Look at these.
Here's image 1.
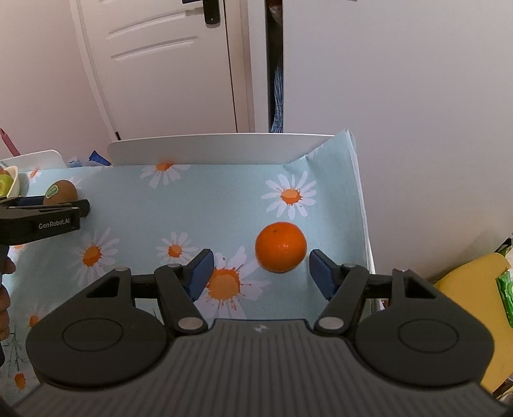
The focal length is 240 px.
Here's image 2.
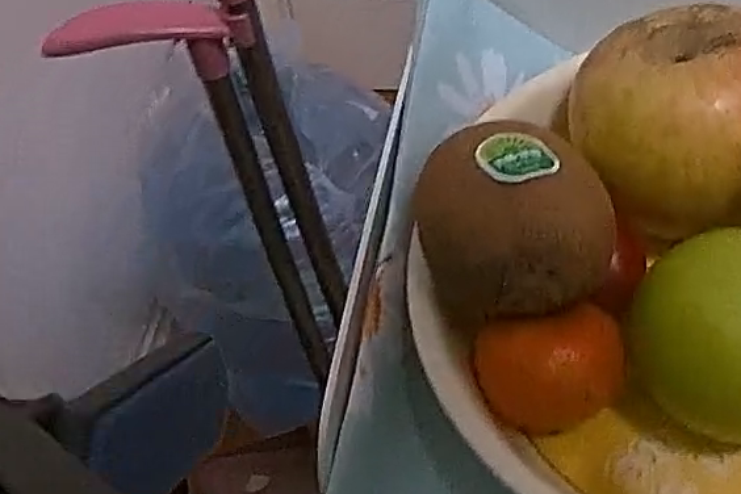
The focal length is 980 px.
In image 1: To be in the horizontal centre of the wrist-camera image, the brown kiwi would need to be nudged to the right.
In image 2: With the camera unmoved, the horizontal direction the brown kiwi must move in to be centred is left.
